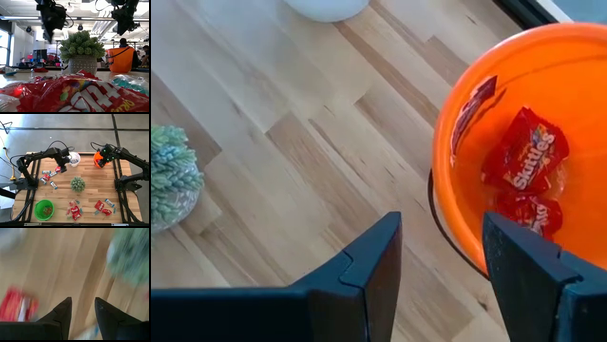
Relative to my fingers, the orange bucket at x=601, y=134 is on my right.
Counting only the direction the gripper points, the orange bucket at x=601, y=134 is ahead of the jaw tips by 15.1 cm.
